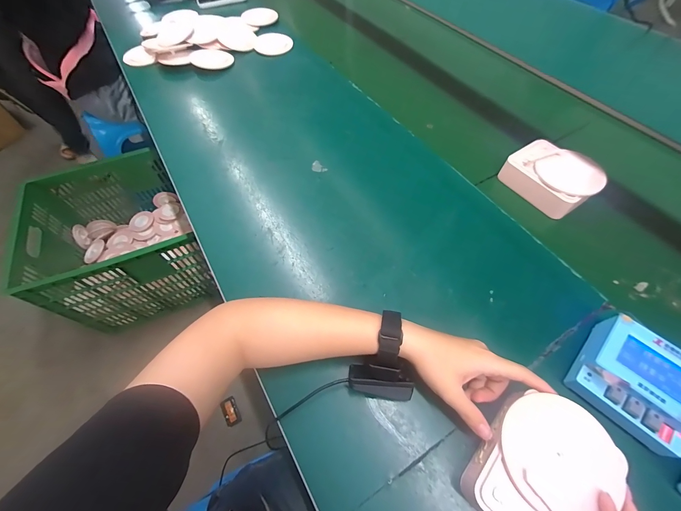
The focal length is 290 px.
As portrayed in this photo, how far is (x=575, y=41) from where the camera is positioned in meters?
1.062

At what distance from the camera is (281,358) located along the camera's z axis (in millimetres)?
326

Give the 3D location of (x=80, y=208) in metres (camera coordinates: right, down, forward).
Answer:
(-0.999, -0.181, 1.126)

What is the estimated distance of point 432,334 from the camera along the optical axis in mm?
326

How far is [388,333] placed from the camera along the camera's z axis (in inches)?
12.42

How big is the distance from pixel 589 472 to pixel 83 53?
1.510 m

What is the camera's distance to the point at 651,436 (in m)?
0.290

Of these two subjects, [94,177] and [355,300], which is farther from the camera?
[94,177]

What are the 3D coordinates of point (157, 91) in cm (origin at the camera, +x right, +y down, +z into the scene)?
(-41.5, -37.3, 66.4)

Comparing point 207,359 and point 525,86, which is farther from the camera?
point 525,86

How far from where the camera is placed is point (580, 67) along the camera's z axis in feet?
3.471

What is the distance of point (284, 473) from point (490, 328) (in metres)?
0.346

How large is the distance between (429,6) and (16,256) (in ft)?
6.255

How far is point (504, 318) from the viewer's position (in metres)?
0.389

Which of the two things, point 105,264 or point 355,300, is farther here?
point 105,264

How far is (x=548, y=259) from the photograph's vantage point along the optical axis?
1.413ft

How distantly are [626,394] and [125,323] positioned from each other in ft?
4.550

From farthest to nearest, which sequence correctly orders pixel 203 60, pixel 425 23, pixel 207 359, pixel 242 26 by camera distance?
pixel 425 23, pixel 242 26, pixel 203 60, pixel 207 359

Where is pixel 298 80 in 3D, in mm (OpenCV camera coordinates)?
(-99, -414, 691)

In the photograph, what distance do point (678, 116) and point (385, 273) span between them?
106.0 centimetres

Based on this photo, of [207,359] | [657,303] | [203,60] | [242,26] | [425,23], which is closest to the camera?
[207,359]

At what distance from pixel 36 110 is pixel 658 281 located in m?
2.334

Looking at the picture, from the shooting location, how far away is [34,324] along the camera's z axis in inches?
43.99
